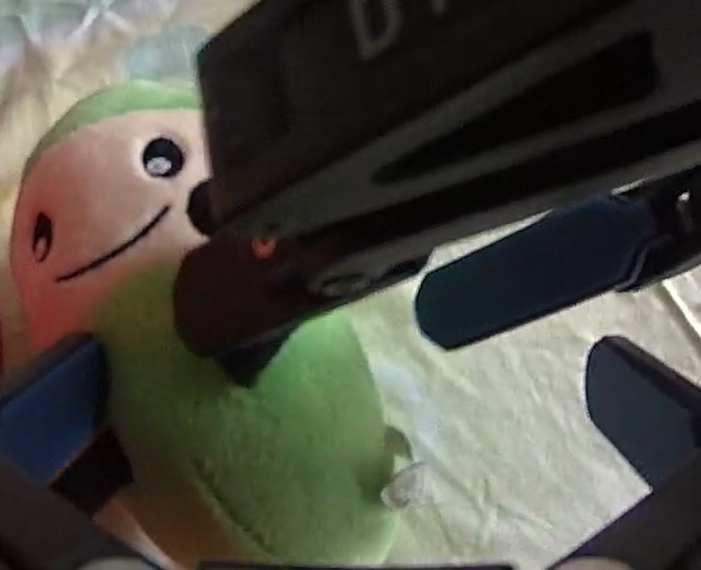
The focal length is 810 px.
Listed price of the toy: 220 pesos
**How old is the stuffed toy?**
The photo doesn't show how old the stuffed toy is.

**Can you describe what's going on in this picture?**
A soft green toy with a pale pinkish face lies on a light, wrinkled cloth. Dark mechanical parts with blue-tipped fingers reach in from the edges, and a large black piece covers part of the toy.

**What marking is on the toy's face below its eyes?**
There is a thin, dark curved line that looks like a smiling mouth.

**Between the surface at x=171, y=458 and the green plush @ x=247, y=403, what's the distance? Measure in inches.**
0.7 inches

**How much further from the lens than the surface at x=362, y=82 is the green plush @ x=247, y=403? Measure in inches.**
3.0 inches

**If you measured straight from the surface at x=285, y=506 to the surface at x=189, y=343 with a ruler, what would you get? Measure in inches.**
1.3 inches

**how much further is the surface at x=100, y=187 than the surface at x=171, y=458 from the cam
Measure in inches.**
1.0 inches

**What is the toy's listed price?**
The toy is listed at 220 pesos.

